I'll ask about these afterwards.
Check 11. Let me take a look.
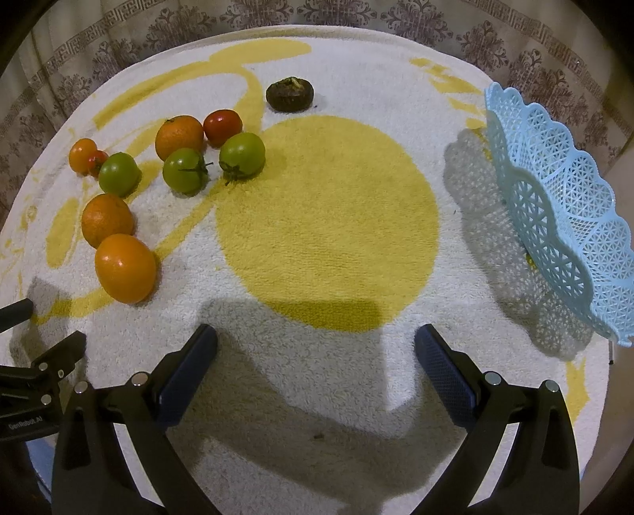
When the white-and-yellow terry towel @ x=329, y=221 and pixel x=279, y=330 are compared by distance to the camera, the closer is pixel x=279, y=330.
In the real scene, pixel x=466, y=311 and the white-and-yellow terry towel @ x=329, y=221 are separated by 0.088m, point to point.
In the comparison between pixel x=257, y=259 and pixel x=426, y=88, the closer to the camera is pixel x=257, y=259.
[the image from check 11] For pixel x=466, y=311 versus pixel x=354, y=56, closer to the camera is pixel x=466, y=311.
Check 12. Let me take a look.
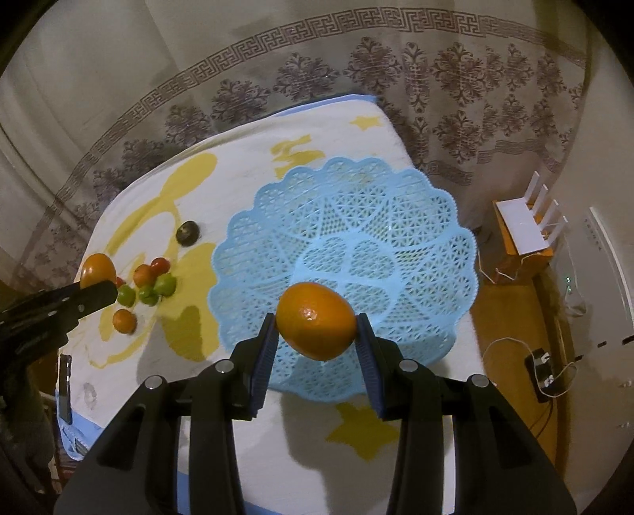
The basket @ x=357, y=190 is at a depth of 0.238m.
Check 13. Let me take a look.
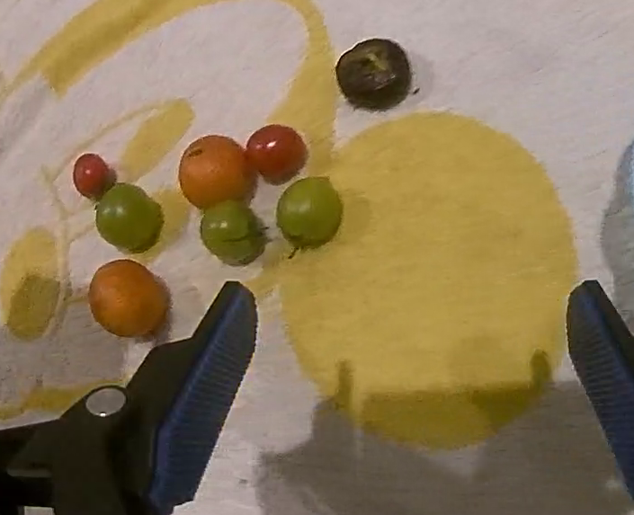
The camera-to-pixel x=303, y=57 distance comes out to 0.307m.
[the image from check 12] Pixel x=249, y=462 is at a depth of 0.162m.
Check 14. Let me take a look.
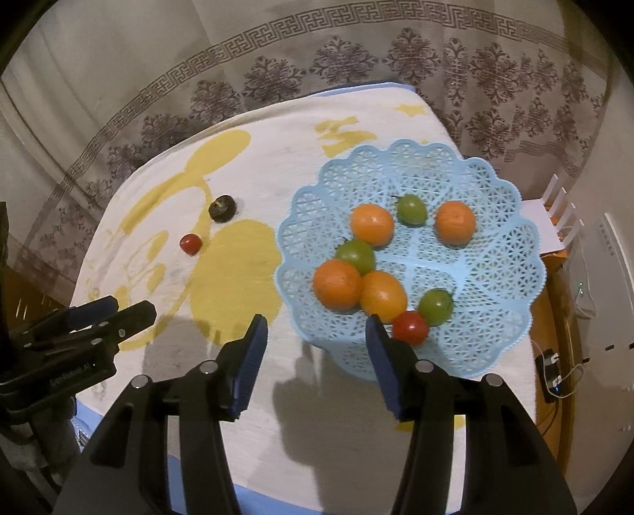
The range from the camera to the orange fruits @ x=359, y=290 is 0.168m.
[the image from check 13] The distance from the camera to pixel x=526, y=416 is 0.197m.
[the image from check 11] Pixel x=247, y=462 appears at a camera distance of 0.082m.
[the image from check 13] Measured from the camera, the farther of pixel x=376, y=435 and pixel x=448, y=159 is pixel x=448, y=159.
